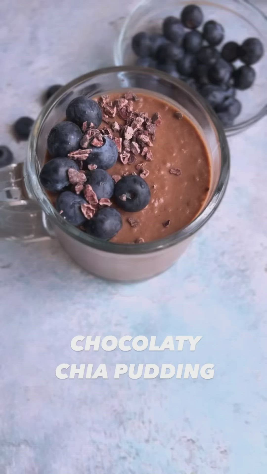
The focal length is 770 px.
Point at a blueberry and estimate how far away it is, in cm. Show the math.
Position in the image: (57, 173)
Opposite edges: (43, 187), (70, 160)
Size in pixels = sqrt((70 - 43)**2 + (187 - 160)**2) = 38 px
Actual size ~ 1.6 cm
Depth = focal length * actual size / size in pixels = 770 * 1.6 / 38 = 32.4 cm
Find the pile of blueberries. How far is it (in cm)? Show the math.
Position in the image: (88, 174)
Opposite edges: (67, 107), (112, 236)
Size in pixels = sqrt((112 - 67)**2 + (236 - 107)**2) = 137 px
Actual size ~ 5.8 cm
Depth = focal length * actual size / size in pixels = 770 * 5.8 / 137 = 32.6 cm
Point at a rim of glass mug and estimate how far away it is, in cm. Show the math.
Position in the image: (109, 245)
Opposite edges: (27, 160), (226, 183)
Size in pixels = sqrt((226 - 27)**2 + (183 - 160)**2) = 200 px
Actual size ~ 8.9 cm
Depth = focal length * actual size / size in pixels = 770 * 8.9 / 200 = 34.3 cm
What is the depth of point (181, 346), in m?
0.390
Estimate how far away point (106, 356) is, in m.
0.386
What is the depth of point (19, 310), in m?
0.393
